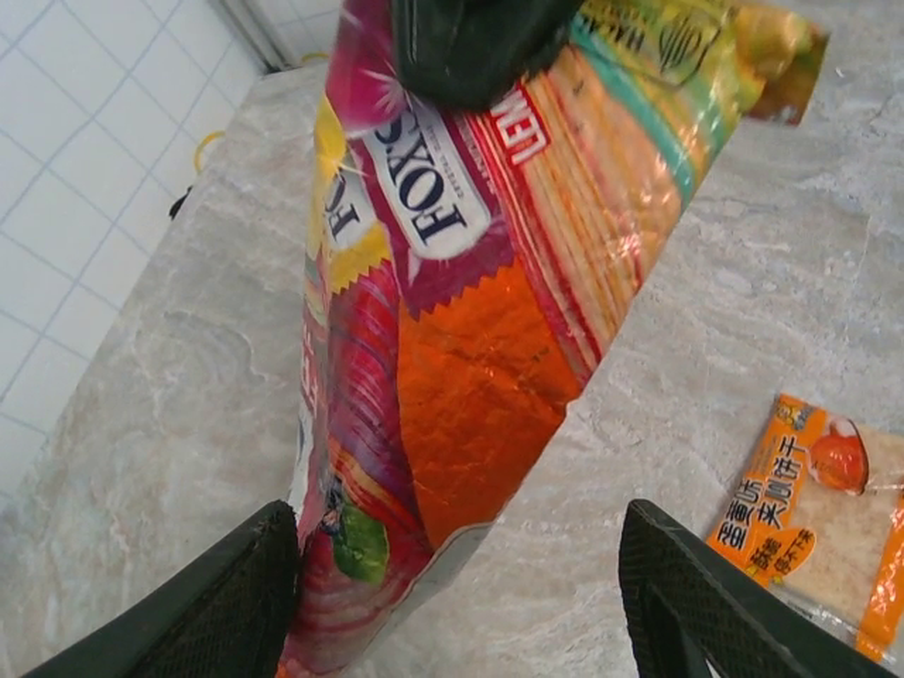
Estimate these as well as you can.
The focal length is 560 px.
[request] Would moving the gripper left in the camera's view bring it closer to the small orange packet at pixel x=811, y=495?
[reply] no
[request] If this photo were printed on clear film and viewed from the back, would the small orange packet at pixel x=811, y=495 be on the right or left of the fruit-candy packet at pixel x=480, y=353?
[reply] left
[request] Which statement about distance from the camera is true: the small orange packet at pixel x=811, y=495 is nearer or the fruit-candy packet at pixel x=480, y=353 is nearer?
[reply] the fruit-candy packet is nearer
[request] A helper must lay a rope straight from the camera to one object. Which requires the shortest rope, the fruit-candy packet at pixel x=480, y=353 or the small orange packet at pixel x=811, y=495?
[reply] the fruit-candy packet
